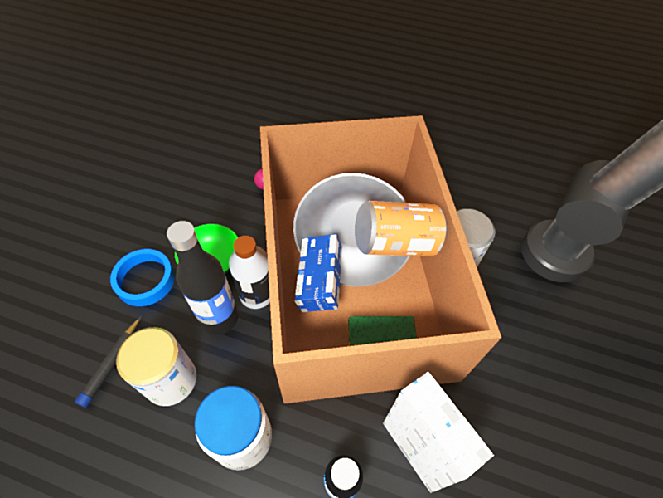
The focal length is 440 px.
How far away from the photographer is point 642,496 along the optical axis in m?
0.57

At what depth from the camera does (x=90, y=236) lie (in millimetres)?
770

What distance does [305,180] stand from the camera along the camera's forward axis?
78.7cm

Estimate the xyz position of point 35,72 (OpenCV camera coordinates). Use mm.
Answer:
(-683, -406, 1014)

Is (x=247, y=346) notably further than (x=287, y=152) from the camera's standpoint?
No

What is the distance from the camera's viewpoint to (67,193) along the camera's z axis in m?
0.82

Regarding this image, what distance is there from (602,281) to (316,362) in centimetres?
54.3

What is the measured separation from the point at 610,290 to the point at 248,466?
63.5cm

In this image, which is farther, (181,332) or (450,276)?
(181,332)

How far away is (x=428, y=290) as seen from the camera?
724 millimetres

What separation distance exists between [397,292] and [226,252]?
0.30 meters

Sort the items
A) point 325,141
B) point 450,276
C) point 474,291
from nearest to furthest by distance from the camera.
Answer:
1. point 474,291
2. point 450,276
3. point 325,141

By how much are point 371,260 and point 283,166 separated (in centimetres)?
21.9

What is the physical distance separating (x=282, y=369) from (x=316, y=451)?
166mm

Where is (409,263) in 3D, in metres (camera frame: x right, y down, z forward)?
(0.134, 0.025, 0.751)

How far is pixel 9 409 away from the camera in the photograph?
0.61 meters

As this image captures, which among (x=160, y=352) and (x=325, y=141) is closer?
(x=160, y=352)

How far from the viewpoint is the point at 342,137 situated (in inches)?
28.05

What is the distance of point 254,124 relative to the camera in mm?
935

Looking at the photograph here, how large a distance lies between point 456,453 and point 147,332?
0.39 m

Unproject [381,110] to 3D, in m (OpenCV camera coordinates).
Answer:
(0.111, -0.305, 0.970)

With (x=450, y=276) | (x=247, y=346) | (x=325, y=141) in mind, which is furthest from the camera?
(x=325, y=141)

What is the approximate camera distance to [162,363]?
0.54 metres
